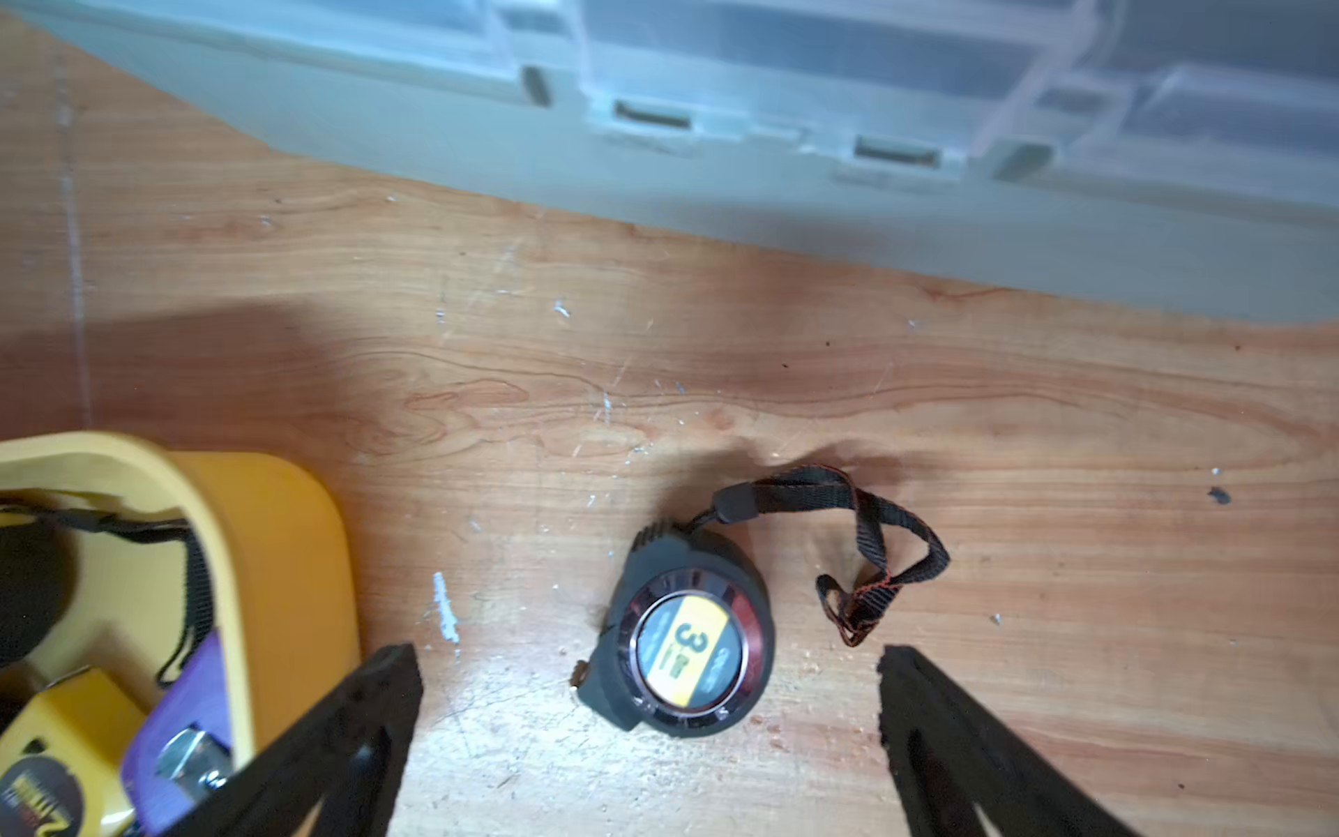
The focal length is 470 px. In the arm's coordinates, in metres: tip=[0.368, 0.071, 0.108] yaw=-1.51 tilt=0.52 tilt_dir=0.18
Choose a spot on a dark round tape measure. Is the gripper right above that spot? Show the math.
Dark round tape measure: pixel (684, 638)
Going straight down, the gripper lands at: (670, 585)
Error right in the image ≈ 0.005 m
Error up in the image ≈ -0.015 m
Image right, in the arm's axes = (cos(yaw), sin(yaw)) = (cos(-1.51), sin(-1.51)) = (0.061, -0.998)
Image up, in the arm's axes = (-sin(yaw), cos(yaw)) = (0.998, 0.061)
Move = error right × image right + error up × image up = 0.005 × (0.061, -0.998) + (-0.015) × (0.998, 0.061) = (-0.015, -0.006) m
New position = tip + move = (0.368, 0.071) + (-0.015, -0.006) = (0.353, 0.065) m
Length of the move = √((-0.015)² + (-0.006)²) = 0.016 m
Lined up (within 0.02 m)? 0.016 < 0.02, so yes
